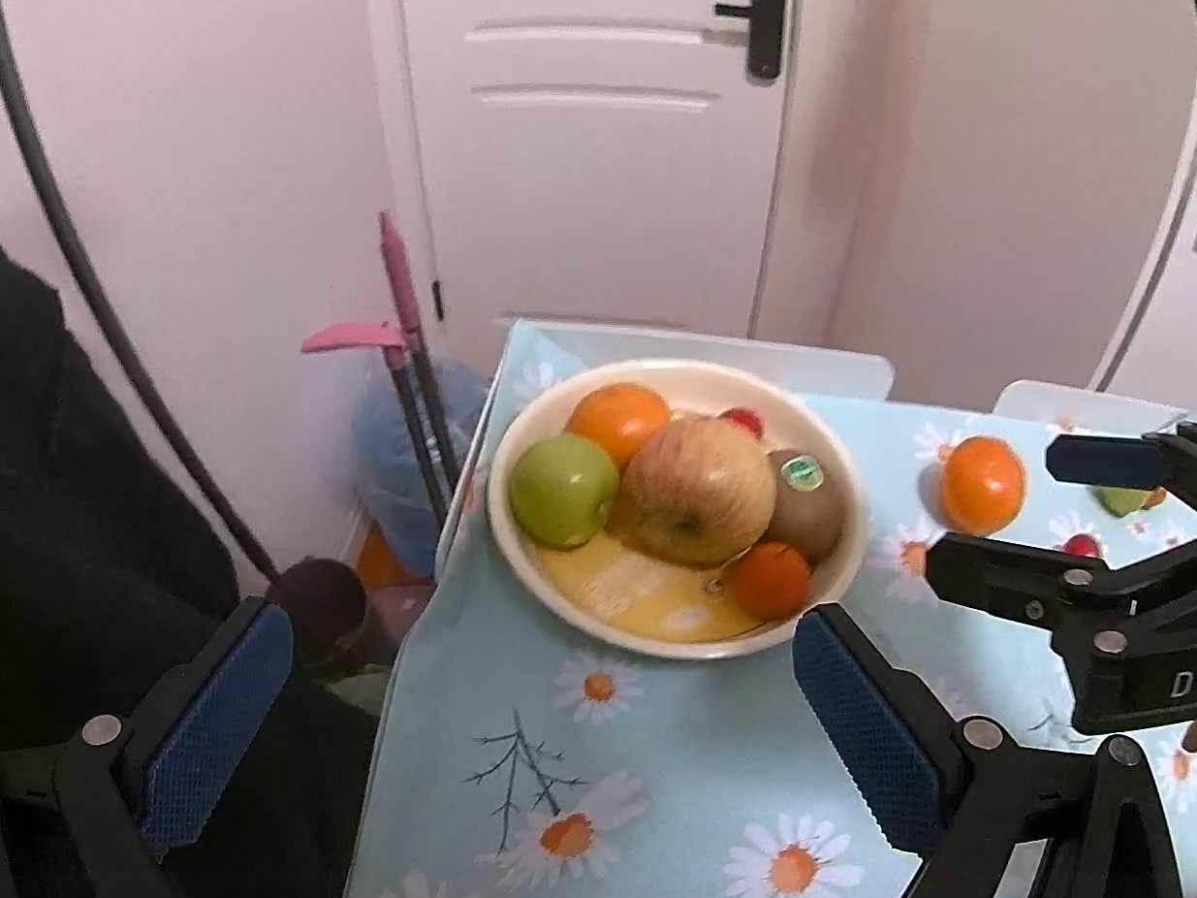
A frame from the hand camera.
Set the gripper width for the green apple seen at (563, 485): how wide is it, in inches? No need to be exact.
2 inches.

Say how far the green apple seen at (563, 485) is from the big orange seen at (984, 472). [inches] No need to be exact.
10 inches.

